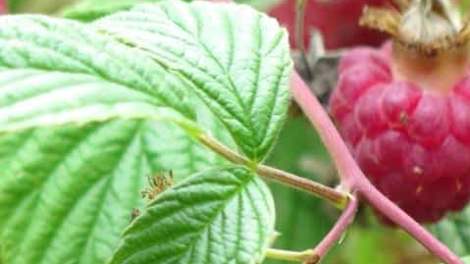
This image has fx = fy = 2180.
Straight-line distance, the spot at <267, 104> to the ripe raspberry at <427, 116> in m? Just the number.
Answer: 0.024
Estimate, in the real 3D scene, the distance from the spot at <450, 43> to the spot at <417, 58>. In m, please. Just the number.
Answer: 0.004
Depth estimate for the ripe raspberry at <427, 116>, please. In m, please. Just the number.
Answer: 0.246
